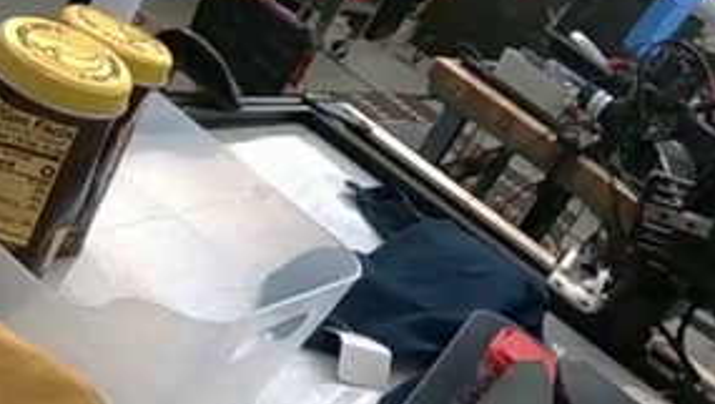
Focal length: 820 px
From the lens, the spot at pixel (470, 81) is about 190.0 cm away.
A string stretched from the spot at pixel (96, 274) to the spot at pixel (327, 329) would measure 12.9 cm.
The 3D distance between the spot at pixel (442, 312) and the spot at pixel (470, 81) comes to 140.7 cm.
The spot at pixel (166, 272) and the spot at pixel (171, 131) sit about 7.7 cm from each other.
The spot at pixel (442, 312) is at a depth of 55.4 cm.
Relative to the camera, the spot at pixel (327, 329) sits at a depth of 47.4 cm.
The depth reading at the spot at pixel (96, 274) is 41.6 cm.
